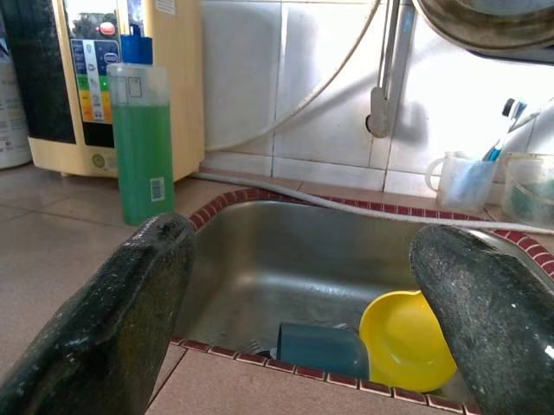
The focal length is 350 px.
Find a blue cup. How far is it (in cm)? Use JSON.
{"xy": [333, 350], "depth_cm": 35.5}
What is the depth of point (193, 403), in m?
0.191
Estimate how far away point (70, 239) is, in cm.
35.7
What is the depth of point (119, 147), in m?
0.365
